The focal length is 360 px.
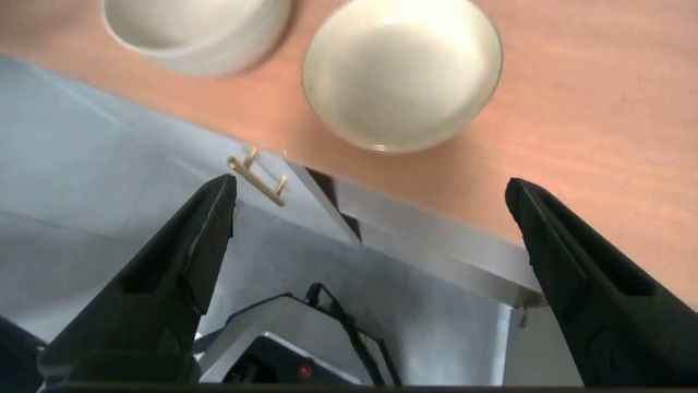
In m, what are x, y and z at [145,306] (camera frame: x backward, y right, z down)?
(-0.072, -0.040, 0.022)

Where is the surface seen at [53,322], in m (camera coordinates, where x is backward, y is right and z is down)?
(-0.710, -0.582, 0.254)

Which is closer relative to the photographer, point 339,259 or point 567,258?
point 567,258

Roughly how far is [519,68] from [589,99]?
5.5 cm

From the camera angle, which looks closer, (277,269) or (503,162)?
(503,162)

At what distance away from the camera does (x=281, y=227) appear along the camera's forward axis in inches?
43.68

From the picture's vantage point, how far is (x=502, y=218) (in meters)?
0.242

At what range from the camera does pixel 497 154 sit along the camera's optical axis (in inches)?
10.13

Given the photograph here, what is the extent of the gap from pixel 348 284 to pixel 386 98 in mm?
808

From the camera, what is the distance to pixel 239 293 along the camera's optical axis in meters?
1.086

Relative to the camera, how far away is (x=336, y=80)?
0.969ft

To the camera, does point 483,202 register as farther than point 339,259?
No

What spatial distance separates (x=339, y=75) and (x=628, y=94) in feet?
0.706

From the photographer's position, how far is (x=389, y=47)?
294mm

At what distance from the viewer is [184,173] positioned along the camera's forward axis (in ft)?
2.843

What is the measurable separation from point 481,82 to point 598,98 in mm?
85

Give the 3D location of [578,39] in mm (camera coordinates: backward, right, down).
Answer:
(-280, 181, -121)

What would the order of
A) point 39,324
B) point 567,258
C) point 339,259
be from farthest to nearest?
point 339,259, point 39,324, point 567,258

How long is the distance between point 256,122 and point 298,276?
0.824 metres

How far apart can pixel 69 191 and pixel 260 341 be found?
478mm

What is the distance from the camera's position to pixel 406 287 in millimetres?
985

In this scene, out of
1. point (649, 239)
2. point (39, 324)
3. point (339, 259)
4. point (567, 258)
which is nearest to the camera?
point (567, 258)

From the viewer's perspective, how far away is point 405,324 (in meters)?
0.964
